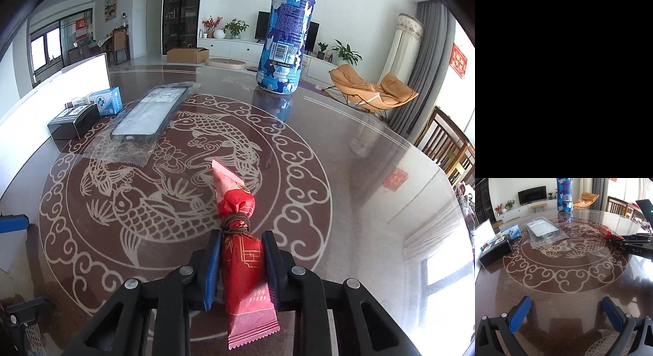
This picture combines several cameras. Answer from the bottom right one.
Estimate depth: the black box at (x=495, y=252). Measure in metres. Approx. 0.157 m
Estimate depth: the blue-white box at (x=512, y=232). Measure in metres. Approx. 0.204 m
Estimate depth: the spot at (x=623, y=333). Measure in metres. Approx. 0.036 m
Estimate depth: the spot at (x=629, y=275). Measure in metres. Approx. 0.133 m
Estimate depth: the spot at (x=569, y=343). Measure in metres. Approx. 0.073 m
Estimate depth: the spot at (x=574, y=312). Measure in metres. Approx. 0.100 m
